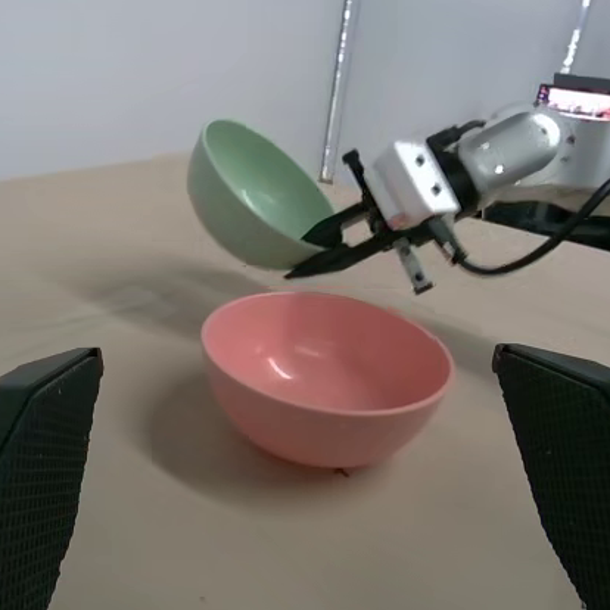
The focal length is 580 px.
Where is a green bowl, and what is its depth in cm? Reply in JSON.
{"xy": [264, 180], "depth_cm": 48.3}
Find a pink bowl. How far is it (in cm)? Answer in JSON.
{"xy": [329, 379], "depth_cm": 36.5}
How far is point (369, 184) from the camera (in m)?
0.38
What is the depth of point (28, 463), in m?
0.07
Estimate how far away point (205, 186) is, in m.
0.39
